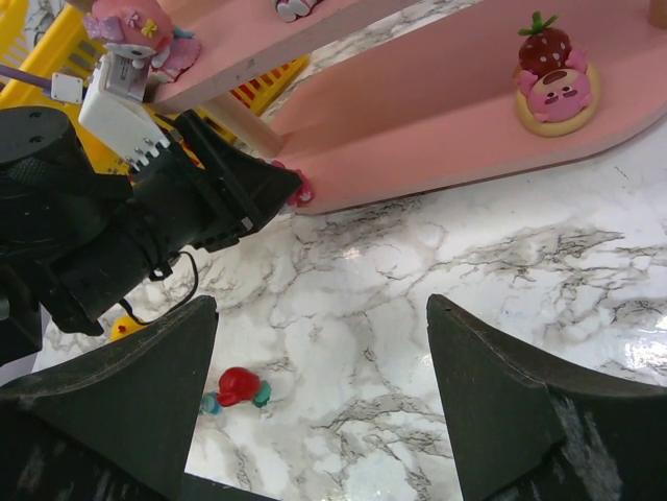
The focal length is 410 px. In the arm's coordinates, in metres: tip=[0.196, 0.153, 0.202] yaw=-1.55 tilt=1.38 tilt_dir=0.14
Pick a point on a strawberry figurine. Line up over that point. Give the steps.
Strawberry figurine: at (545, 49)
Where the gripper would land: (474, 379)
Gap right in the picture ≈ 0.102 m
Gap up in the picture ≈ 0.186 m
Picture right, in the arm's axes = (cos(yaw), sin(yaw)) = (cos(-1.55), sin(-1.55)) = (0.021, -1.000)
Picture up, in the arm's axes = (-sin(yaw), cos(yaw)) = (1.000, 0.021)
Move = gap right * picture right + gap up * picture up = 0.102 * (0.021, -1.000) + 0.186 * (1.000, 0.021) = (0.188, -0.098) m
Target = tip + move = (0.196, 0.153) + (0.188, -0.098) = (0.384, 0.055) m
Length of the move = sqrt(0.188^2 + (-0.098)^2) = 0.212 m
Lined up before the move (within 0.02 m)? 0.212 >= 0.02, so no
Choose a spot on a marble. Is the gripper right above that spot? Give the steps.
Marble: at (549, 253)
Where the gripper would land: (474, 379)
Gap right in the picture ≈ 0.068 m
Gap up in the picture ≈ 0.081 m
Picture right, in the arm's axes = (cos(yaw), sin(yaw)) = (cos(-1.55), sin(-1.55)) = (0.021, -1.000)
Picture up, in the arm's axes = (-sin(yaw), cos(yaw)) = (1.000, 0.021)
Move = gap right * picture right + gap up * picture up = 0.068 * (0.021, -1.000) + 0.081 * (1.000, 0.021) = (0.082, -0.066) m
Target = tip + move = (0.196, 0.153) + (0.082, -0.066) = (0.278, 0.087) m
Length of the move = sqrt(0.082^2 + (-0.066)^2) = 0.105 m
Lined up (within 0.02 m)? 0.105 >= 0.02, so no
